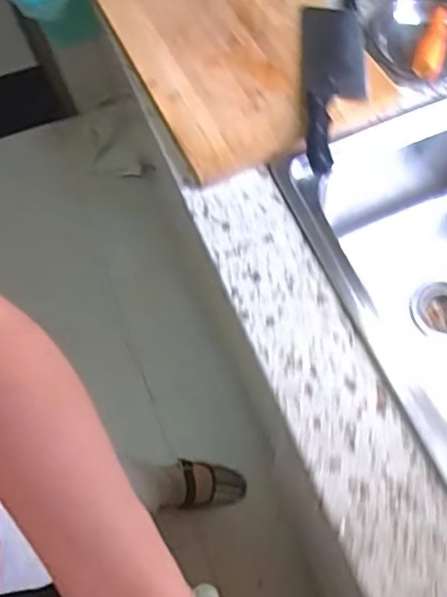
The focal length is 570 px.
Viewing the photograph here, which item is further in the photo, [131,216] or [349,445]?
[131,216]

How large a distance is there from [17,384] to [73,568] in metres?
0.11

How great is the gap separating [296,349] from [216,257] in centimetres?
13.8

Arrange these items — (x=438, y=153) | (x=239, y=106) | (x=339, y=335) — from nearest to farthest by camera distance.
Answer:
(x=339, y=335)
(x=239, y=106)
(x=438, y=153)

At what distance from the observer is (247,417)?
4.533ft

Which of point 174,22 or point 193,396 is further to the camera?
point 193,396

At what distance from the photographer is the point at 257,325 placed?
0.62 meters

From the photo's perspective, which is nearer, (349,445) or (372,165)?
(349,445)

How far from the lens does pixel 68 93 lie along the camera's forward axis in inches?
65.77

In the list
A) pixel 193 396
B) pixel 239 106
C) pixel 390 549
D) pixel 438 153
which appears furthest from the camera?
pixel 193 396

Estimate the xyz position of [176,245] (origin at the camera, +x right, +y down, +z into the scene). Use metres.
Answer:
(-0.121, -0.142, 1.512)

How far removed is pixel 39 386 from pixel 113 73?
1472mm

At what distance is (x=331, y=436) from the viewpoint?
0.57m

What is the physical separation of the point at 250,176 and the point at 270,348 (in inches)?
8.47

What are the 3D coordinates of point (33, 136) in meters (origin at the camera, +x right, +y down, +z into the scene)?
(-0.551, -0.476, 1.687)

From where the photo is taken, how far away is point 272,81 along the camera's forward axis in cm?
70.2

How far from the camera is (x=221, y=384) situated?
4.668 ft

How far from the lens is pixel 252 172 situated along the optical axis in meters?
0.69

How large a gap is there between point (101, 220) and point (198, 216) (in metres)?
0.95

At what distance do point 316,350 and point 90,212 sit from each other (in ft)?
3.64

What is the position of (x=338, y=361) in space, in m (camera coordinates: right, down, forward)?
(0.119, 0.063, 0.597)

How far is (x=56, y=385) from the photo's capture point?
0.39 meters

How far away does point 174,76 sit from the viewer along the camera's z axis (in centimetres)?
72.6
